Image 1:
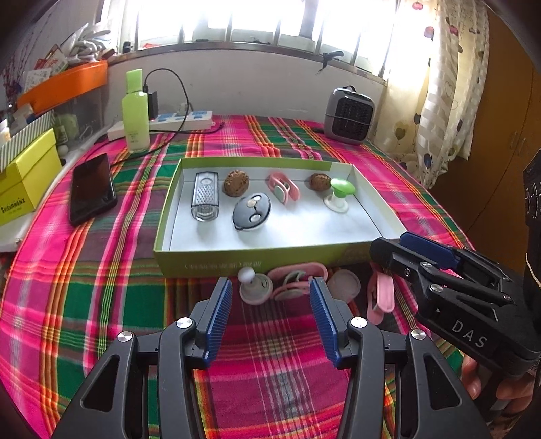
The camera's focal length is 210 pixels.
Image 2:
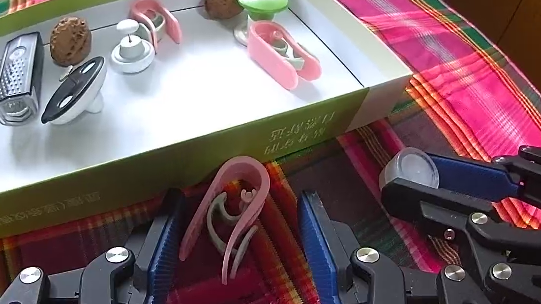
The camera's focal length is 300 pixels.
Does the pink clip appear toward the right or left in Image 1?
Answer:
right
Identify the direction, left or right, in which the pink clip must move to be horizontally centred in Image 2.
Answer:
right
